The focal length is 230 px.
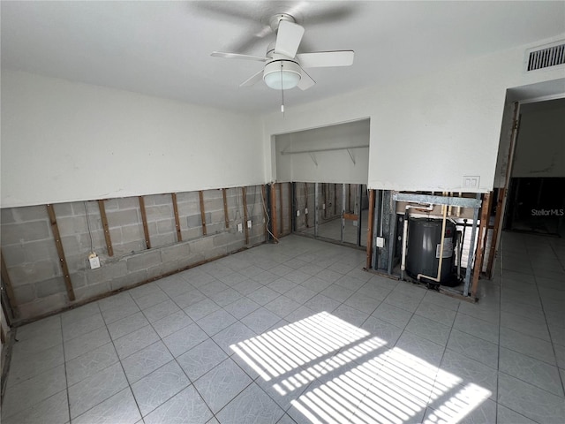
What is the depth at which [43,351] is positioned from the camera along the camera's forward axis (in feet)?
7.12

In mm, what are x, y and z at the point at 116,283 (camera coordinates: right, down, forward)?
(-2352, 1010, 3209)

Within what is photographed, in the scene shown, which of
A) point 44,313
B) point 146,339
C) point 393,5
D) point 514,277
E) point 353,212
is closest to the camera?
point 393,5

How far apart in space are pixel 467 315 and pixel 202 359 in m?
2.82

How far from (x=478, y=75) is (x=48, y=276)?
537cm

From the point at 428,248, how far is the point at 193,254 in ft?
12.1

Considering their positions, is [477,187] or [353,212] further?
[353,212]

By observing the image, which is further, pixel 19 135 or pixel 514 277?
pixel 514 277

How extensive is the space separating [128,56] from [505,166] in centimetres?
467

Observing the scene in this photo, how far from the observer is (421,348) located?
208cm

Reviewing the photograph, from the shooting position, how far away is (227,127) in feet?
13.8

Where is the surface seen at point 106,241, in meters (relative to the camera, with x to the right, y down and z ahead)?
(-2.41, 0.40, 3.08)

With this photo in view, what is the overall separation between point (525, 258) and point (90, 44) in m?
6.73

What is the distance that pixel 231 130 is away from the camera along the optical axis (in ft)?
14.1

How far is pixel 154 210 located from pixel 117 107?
4.84ft

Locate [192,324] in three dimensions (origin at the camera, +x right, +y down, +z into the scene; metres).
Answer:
(-1.00, 1.24, 2.49)

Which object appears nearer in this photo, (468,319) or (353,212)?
(468,319)

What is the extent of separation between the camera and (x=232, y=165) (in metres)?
4.39

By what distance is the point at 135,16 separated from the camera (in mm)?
1594

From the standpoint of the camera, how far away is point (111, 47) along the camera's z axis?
198cm

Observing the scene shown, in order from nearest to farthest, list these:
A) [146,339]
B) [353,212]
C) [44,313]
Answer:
[146,339] < [44,313] < [353,212]

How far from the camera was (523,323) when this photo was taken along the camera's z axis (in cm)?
236

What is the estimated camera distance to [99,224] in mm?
3021
